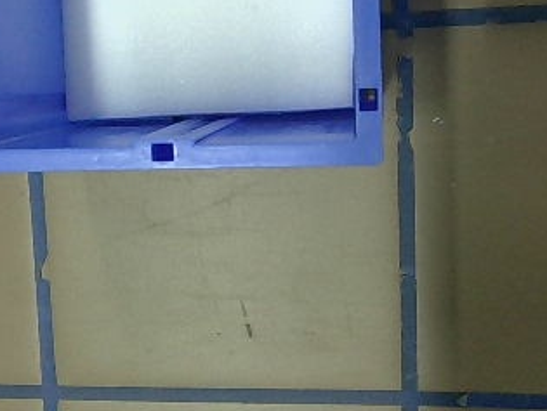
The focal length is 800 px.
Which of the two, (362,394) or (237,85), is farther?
(362,394)

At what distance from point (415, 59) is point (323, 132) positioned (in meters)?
0.11

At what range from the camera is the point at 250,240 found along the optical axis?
1.676 ft

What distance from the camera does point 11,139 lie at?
16.03 inches

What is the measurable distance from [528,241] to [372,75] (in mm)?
193

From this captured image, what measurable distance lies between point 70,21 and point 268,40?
0.12m

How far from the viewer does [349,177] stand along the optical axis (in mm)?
495

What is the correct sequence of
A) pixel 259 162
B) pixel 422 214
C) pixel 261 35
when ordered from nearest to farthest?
pixel 259 162, pixel 261 35, pixel 422 214

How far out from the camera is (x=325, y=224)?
503mm

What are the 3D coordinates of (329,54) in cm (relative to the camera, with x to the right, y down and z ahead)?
(3.1, -8.5, 45.0)

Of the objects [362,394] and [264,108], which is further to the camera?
[362,394]

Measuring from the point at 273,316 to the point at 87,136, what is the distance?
0.17m

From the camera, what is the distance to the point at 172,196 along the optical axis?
0.51 metres

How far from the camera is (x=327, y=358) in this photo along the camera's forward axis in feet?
1.70

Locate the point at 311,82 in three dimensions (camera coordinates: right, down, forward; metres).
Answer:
(0.022, -0.070, 0.454)

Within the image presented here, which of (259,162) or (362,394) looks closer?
(259,162)

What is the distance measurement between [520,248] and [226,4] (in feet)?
0.75

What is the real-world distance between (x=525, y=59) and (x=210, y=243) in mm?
222

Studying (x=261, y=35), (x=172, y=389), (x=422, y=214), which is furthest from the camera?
(x=172, y=389)

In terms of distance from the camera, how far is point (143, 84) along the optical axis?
467 mm

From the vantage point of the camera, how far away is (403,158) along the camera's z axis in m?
0.49

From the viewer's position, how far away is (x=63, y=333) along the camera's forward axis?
0.54m

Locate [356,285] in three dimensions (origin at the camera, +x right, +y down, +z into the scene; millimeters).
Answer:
(52, 50, 507)
